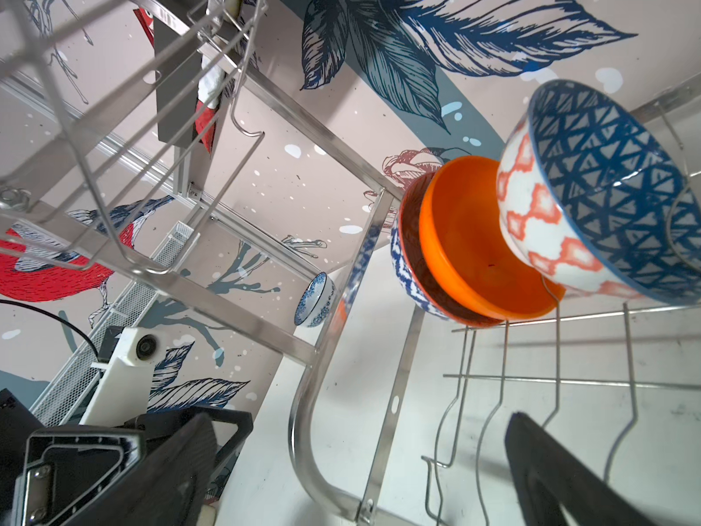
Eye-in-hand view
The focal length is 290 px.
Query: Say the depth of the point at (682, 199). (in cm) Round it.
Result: Roughly 16 cm from the viewpoint.
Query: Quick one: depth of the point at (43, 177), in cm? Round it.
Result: Roughly 15 cm from the viewpoint.
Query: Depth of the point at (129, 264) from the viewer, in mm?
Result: The camera is 164 mm from the point at (129, 264).
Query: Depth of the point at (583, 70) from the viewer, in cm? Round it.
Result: It's about 29 cm away.
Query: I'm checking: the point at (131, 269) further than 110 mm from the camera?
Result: Yes.
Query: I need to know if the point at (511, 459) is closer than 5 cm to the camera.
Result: No.
